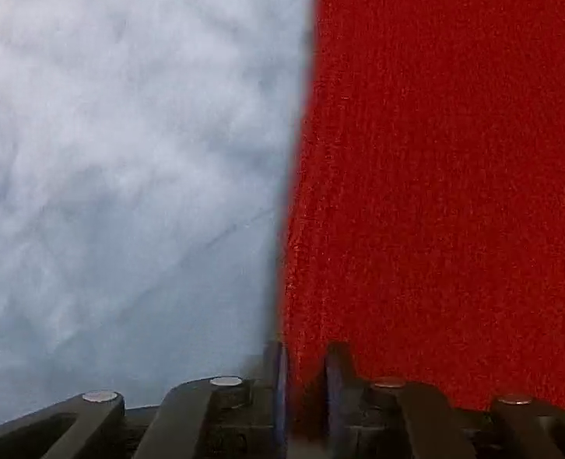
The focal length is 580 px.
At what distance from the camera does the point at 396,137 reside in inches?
8.26

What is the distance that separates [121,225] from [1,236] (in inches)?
2.01

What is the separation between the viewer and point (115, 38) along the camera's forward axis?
0.251m

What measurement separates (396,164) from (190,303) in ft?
0.290

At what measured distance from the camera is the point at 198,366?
0.628 ft

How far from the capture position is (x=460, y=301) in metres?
0.184

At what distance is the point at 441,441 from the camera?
0.080 meters

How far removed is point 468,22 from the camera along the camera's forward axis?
233mm

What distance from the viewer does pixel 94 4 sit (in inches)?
10.24

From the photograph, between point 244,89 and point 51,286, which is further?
point 244,89

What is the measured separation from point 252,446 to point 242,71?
0.581 feet

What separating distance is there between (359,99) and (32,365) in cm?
15.8

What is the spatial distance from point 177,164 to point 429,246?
0.330 feet

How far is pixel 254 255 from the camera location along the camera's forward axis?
0.207 m

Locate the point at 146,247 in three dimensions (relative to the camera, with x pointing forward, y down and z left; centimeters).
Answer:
(20.8, 0.6, 5.0)

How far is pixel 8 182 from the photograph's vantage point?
22.1 cm

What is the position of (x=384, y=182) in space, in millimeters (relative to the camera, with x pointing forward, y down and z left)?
(203, -17, -36)

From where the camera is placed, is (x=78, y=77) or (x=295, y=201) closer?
(x=295, y=201)

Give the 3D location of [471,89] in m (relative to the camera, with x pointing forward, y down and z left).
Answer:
(0.218, -0.056, -0.075)

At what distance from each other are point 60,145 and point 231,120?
0.072 meters

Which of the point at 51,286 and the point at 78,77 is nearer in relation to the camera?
the point at 51,286
